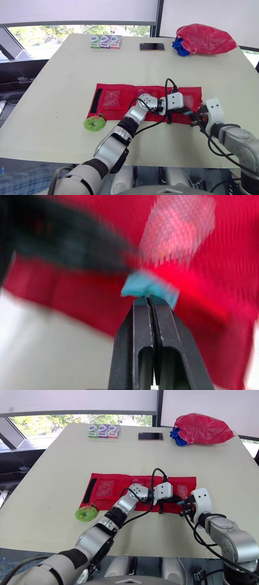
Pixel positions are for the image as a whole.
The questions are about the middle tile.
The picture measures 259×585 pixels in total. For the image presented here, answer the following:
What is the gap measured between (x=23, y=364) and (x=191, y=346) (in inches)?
4.79

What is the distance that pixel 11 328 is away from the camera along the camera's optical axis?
0.124 m

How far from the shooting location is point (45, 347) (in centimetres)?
11.6

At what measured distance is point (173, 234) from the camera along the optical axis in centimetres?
11.3

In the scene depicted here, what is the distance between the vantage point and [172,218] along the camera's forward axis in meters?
0.118

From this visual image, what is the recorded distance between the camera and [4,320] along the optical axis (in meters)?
0.126

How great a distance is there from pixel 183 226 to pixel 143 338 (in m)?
0.093

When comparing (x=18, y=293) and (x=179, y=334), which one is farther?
(x=18, y=293)

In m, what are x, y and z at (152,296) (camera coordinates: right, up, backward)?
(0.012, -0.003, -0.084)

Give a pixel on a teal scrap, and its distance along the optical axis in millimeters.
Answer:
(147, 287), 92 millimeters

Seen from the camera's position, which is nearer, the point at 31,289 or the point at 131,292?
the point at 131,292

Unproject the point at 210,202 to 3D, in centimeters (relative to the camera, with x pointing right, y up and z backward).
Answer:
(6.2, 6.9, -12.3)

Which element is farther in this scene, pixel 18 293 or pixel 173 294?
pixel 18 293

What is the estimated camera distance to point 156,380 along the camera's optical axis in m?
0.063

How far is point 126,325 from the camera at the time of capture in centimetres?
6.6

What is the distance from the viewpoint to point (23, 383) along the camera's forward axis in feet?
0.362

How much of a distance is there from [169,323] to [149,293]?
0.099ft
